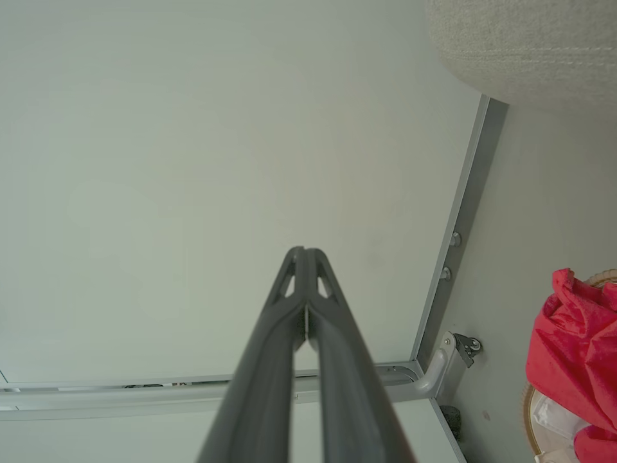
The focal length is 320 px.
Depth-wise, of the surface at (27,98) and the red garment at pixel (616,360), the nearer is the red garment at pixel (616,360).
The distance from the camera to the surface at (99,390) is 819mm.
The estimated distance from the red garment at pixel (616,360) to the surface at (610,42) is 326mm.
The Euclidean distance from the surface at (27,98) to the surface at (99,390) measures 737mm.
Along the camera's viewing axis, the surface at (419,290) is 846mm out.
